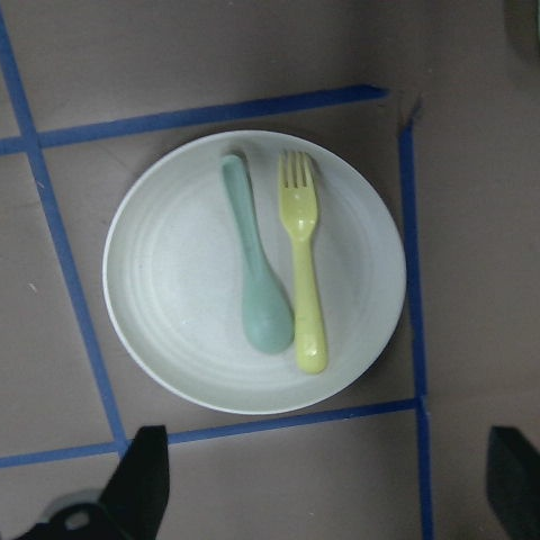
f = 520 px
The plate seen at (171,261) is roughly 210 millimeters across.
